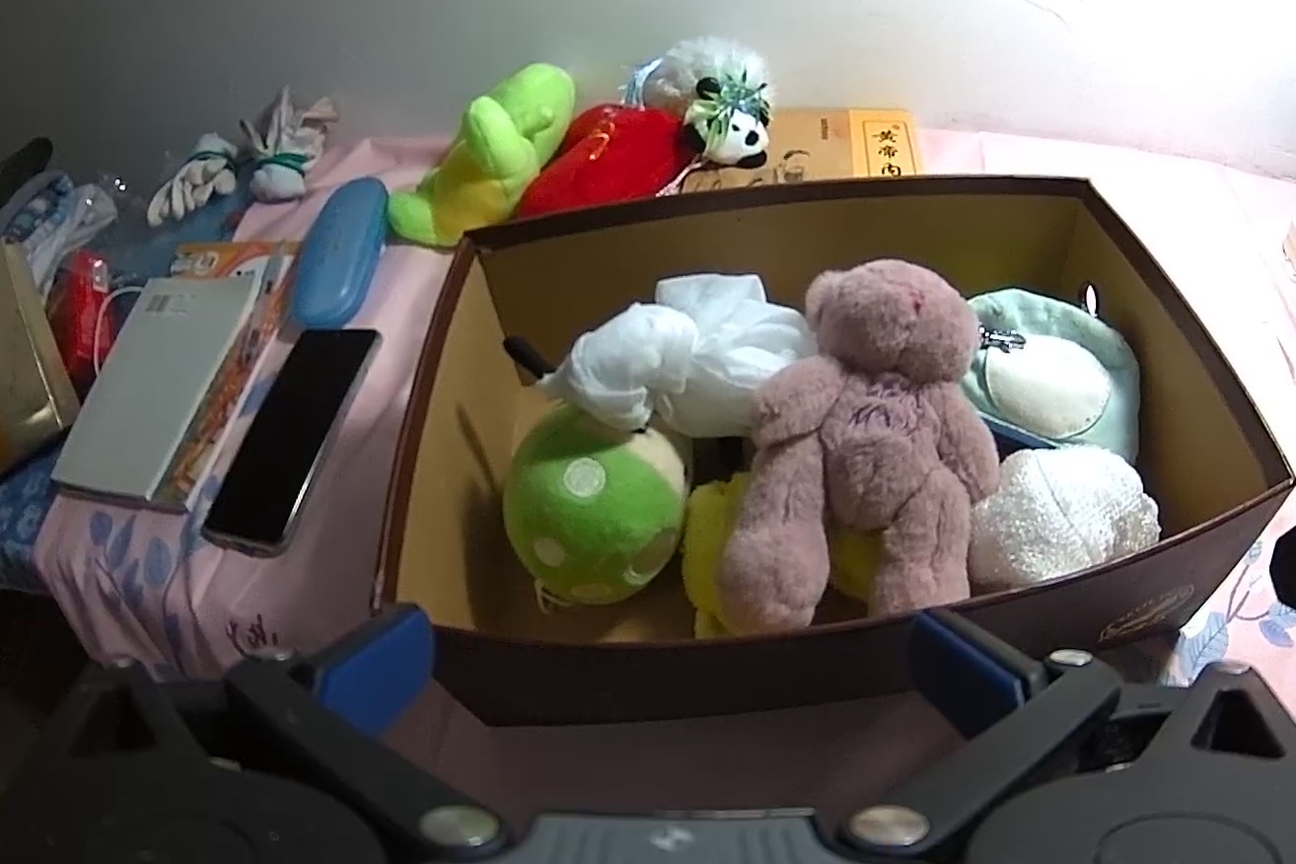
- Hey, could you tell me where the green plush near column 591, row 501 sits relative to the gripper camera? Give me x, y, z in cm, with the axes defined as x right, y down, z forward.
= [-3.2, 2.5, 27.0]
- What is the position of the brown plush bear expressed in the camera frame? Axes: x right, y down, z forward. Answer in cm.
= [6.9, 0.0, 26.1]
